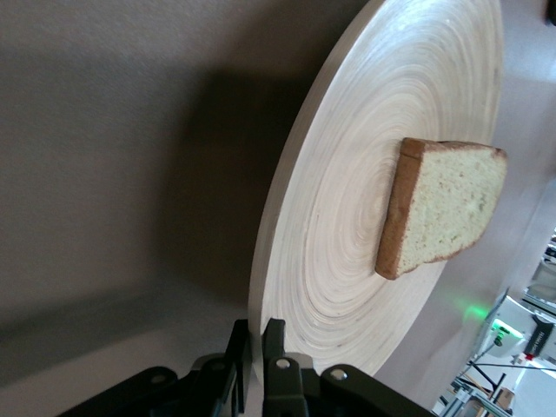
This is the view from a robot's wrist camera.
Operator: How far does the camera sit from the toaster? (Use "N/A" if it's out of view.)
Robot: N/A
Operator: Check if the spot at (420,384) is closer to camera than the plate near (347,218). (Use "N/A" if it's out of view.)
Robot: no
Operator: Which lies at the greater depth: the spot at (244,105) or the spot at (401,105)?
Robot: Looks like the spot at (401,105).
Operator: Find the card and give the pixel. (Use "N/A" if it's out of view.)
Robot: N/A
Operator: Which is the more distant of the spot at (226,277) and the spot at (321,75)?
Robot: It's the spot at (226,277).
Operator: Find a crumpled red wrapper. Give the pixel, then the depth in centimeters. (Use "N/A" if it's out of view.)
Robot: N/A
Operator: i need the depth for the bread
(Use "N/A" if it's out of view.)
Robot: 27.4 cm or so.
